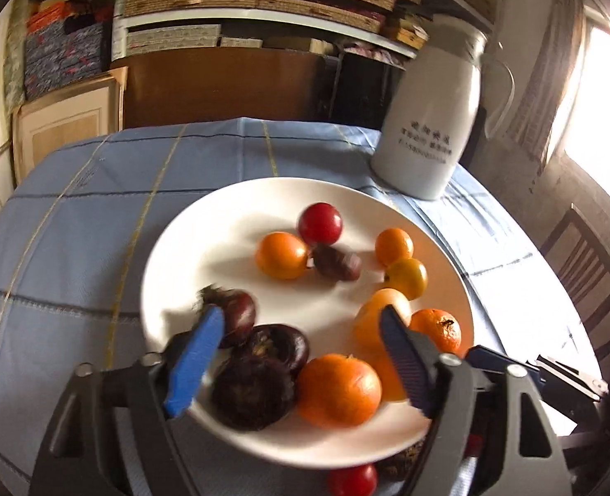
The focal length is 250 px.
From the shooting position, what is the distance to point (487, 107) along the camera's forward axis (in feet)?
3.456

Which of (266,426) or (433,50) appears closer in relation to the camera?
(266,426)

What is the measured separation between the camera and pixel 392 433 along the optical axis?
0.109 meters

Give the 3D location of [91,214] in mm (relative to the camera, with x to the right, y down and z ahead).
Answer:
(-246, -38, 213)

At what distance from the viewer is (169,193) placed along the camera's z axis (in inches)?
10.42

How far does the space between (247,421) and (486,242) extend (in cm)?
40.2

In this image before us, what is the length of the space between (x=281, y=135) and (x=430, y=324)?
1.318 ft

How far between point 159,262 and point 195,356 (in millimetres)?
100

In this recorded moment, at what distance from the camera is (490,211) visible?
0.390 m

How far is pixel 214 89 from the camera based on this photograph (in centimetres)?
81.7

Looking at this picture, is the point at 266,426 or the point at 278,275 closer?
the point at 266,426

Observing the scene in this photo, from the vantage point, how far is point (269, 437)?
100 millimetres

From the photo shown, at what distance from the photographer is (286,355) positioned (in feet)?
0.442

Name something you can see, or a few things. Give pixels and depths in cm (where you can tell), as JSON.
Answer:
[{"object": "blue tablecloth", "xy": [76, 239]}, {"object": "white plate", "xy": [222, 227], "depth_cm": 21.6}]

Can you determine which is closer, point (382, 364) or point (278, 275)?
point (382, 364)

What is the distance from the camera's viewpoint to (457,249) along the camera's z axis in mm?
297

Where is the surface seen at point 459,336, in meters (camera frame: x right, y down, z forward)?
(0.110, 0.063, 0.148)

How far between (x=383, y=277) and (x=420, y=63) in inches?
12.15
